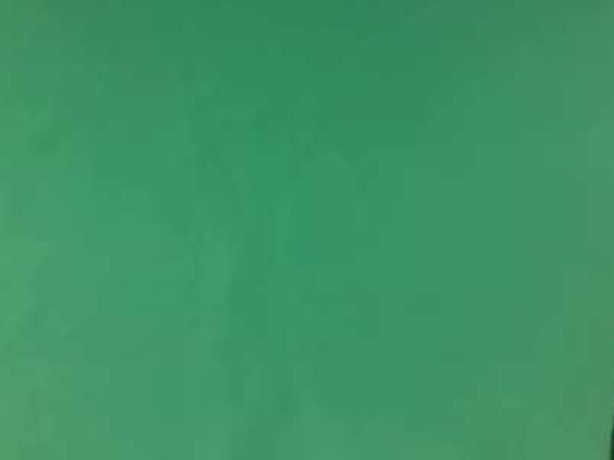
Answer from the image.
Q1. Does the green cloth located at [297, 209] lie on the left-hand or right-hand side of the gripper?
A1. right

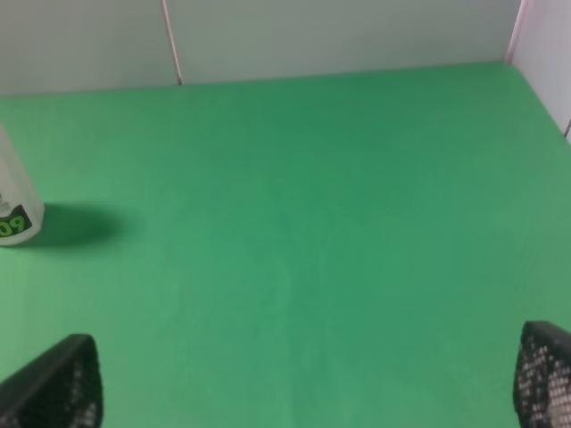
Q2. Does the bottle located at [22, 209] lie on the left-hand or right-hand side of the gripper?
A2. left

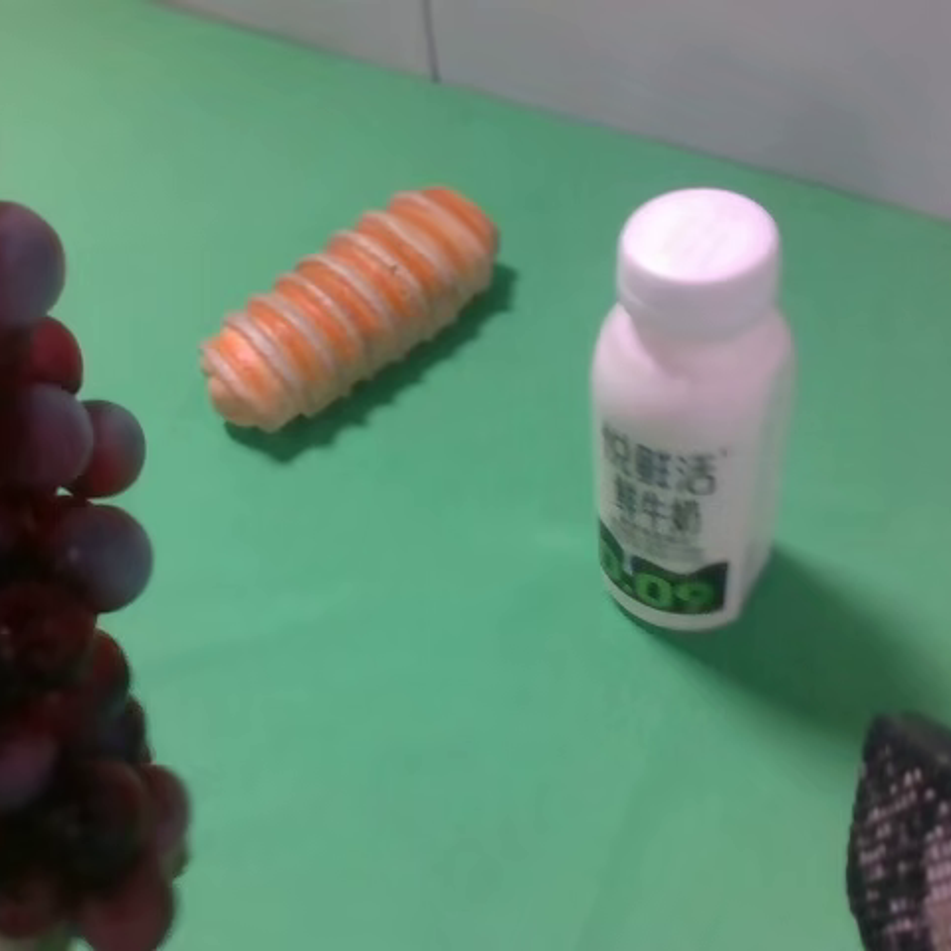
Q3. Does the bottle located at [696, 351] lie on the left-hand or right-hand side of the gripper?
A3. right

